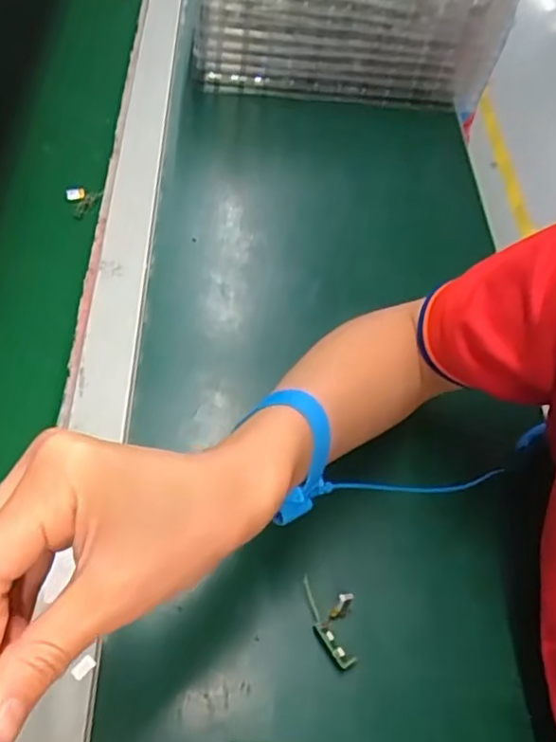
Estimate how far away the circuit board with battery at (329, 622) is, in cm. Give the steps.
Edge pixels: (305, 576), (346, 671)
True size ≈ 6.0 cm
Size in the image = √((346 - 305)² + (671 - 576)²) = 103 px
Focal length ≈ 640 px
Distance from the camera = focal length · true size / size in the image = 640 · 6.0 / 103 = 37.3 cm
